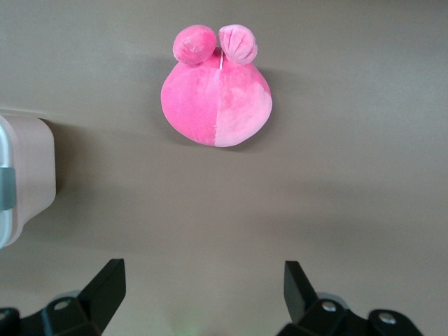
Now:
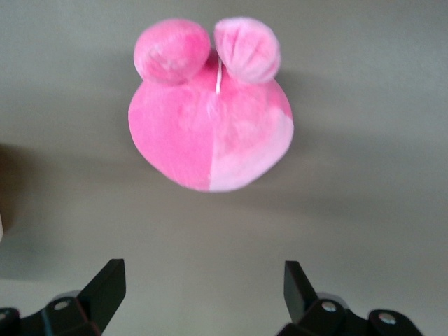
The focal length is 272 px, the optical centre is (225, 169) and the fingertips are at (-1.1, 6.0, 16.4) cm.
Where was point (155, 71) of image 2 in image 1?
[185, 53]
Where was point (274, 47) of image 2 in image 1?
[252, 39]
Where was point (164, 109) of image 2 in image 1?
[187, 82]
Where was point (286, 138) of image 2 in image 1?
[266, 107]
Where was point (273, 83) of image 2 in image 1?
[255, 69]
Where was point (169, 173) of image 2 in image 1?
[188, 128]
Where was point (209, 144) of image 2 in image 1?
[215, 100]
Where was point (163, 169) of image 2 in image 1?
[184, 125]
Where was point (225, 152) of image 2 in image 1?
[225, 107]
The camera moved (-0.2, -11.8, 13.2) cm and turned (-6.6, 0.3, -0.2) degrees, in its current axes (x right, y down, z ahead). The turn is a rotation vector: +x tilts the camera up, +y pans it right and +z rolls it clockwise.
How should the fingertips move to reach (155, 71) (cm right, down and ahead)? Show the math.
Match in image 1: (185, 53)
Lens distortion: small
With the camera's turn undone = (185, 53) rotated by (6.6, -0.3, 0.2) degrees = (182, 14)
Disparity in y = 14 - 71 = -57 px
Pixels from centre = 14 - 169 = -155 px
Depth = (focal length · move down - pixels from centre · move ahead) / disparity = (272 · (-11.8) - (-155) · 13.2) / (-57) = (-3209.6 - (-2046)) / (-57) = -1163.6 / (-57) = 20.4 cm
Right of the camera = (x - centre x) · depth / focal length = (155 - 225) · 20.4 / 272 = -5.2 cm
Down from the camera = (y - centre y) · depth / focal length = (71 - 169) · 20.4 / 272 = -7.3 cm
Offset = (right, down, depth) - fingertips = (-5.2, -7.3, 20.4) - (-1.1, 6.0, 16.4) = (-4.1, -13.3, 4.0) cm
Between the fingers? no
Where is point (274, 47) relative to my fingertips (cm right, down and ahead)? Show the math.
Match in image 1: (252, 39)
Lens distortion: small
With the camera's turn undone = (252, 39) rotated by (6.6, -0.3, 0.2) degrees = (253, -2)
Disparity in y = -2 - 47 = -49 px
Pixels from centre = -2 - 169 = -171 px
Depth = (focal length · move down - pixels from centre · move ahead) / disparity = (272 · (-11.8) - (-171) · 13.2) / (-49) = (-3209.6 - (-2257.2)) / (-49) = -952.4 / (-49) = 19.4 cm
Right of the camera = (x - centre x) · depth / focal length = (274 - 225) · 19.4 / 272 = 3.5 cm
Down from the camera = (y - centre y) · depth / focal length = (47 - 169) · 19.4 / 272 = -8.7 cm
Offset = (right, down, depth) - fingertips = (3.5, -8.7, 19.4) - (-1.1, 6.0, 16.4) = (4.6, -14.7, 3.0) cm
Between the fingers? no
